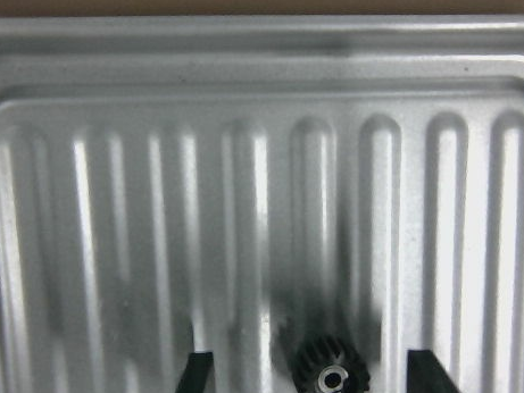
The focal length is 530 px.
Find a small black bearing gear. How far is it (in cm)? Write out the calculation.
Pixel: (330, 370)
Opposite edges: (298, 392), (362, 360)
Size in the image = sqrt((362 - 298)^2 + (392 - 360)^2) = 72 px
Actual size ≈ 2.2 cm
Distance from the camera = focal length * actual size / size in the image = 530 * 2.2 / 72 = 16.2 cm
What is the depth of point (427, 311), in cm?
16.6
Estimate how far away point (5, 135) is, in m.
0.14
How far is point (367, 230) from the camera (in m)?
0.16
